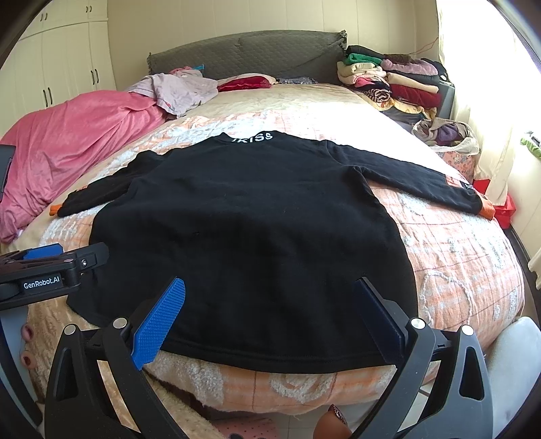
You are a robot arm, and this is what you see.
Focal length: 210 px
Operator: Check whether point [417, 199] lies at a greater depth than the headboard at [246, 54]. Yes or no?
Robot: no
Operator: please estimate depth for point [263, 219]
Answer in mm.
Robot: approx. 229 millimetres
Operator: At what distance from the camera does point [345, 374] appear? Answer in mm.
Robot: approx. 149 millimetres
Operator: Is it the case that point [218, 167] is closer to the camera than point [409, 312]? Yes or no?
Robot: no
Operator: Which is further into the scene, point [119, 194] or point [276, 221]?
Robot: point [119, 194]
